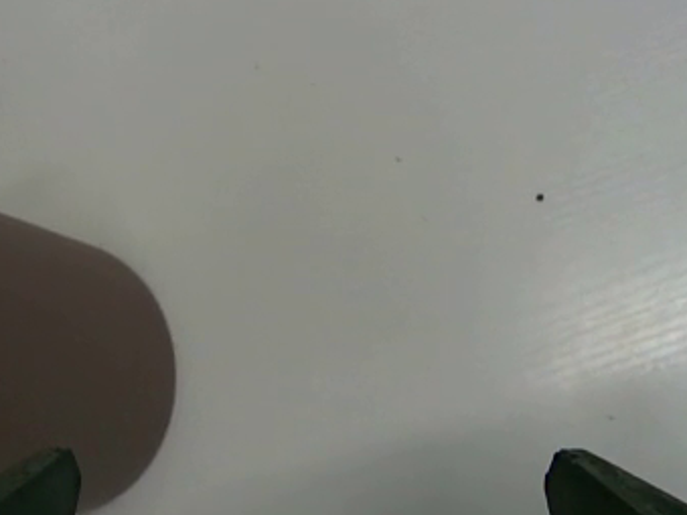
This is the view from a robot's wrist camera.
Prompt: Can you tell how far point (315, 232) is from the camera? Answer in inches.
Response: Around 16.3 inches

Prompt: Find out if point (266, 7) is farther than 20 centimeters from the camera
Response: Yes

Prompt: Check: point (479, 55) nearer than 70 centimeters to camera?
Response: Yes

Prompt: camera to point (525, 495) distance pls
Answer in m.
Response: Around 0.359 meters

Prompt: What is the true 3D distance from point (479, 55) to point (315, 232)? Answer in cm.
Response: Around 11.7 centimeters

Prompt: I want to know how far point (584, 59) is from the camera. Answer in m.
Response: Around 0.383 meters

